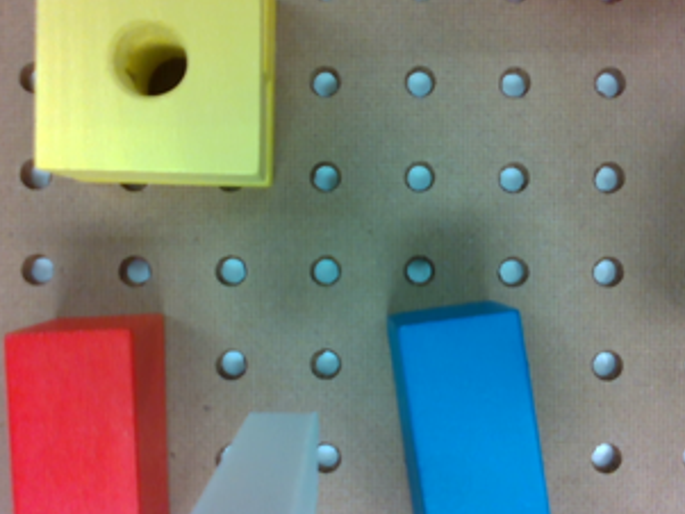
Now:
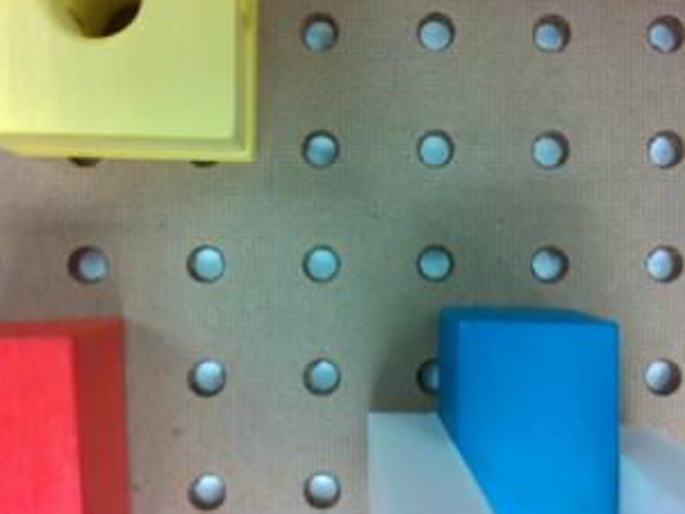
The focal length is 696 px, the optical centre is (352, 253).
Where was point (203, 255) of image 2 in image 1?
[229, 264]
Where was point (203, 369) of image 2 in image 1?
[228, 357]
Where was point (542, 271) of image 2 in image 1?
[507, 277]
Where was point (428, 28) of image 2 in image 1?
[414, 78]
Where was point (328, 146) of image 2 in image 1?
[332, 175]
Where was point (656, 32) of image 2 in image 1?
[602, 81]
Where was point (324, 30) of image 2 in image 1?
[328, 80]
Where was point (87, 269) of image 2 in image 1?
[134, 275]
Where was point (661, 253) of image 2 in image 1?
[605, 263]
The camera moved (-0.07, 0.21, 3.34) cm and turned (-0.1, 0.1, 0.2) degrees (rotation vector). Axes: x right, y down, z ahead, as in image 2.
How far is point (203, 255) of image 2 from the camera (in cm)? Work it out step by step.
In image 1: (229, 264)
Lens distortion: small
With the camera's turn undone = (229, 264) rotated by (0.1, -0.1, -0.2) degrees = (228, 263)
Parallax in x = 228 − 203 = 25 px
Pixels from centre = 228 − 352 = -124 px
Depth = (focal length × move right − pixels from centre × move ahead) ÷ parallax = (696 × (-0.07) − (-124) × 3.34) ÷ 25 = (-48.72 − (-414.16)) ÷ 25 = 365.44 ÷ 25 = 14.6 cm
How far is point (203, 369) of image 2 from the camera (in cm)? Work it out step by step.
In image 1: (228, 357)
Lens distortion: small
With the camera's turn undone = (228, 357) rotated by (0.1, -0.1, -0.2) degrees = (227, 356)
Parallax in x = 227 − 203 = 24 px
Pixels from centre = 227 − 352 = -125 px
Depth = (focal length × move right − pixels from centre × move ahead) ÷ parallax = (696 × (-0.07) − (-125) × 3.34) ÷ 24 = (-48.72 − (-417.5)) ÷ 24 = 368.78 ÷ 24 = 15.4 cm
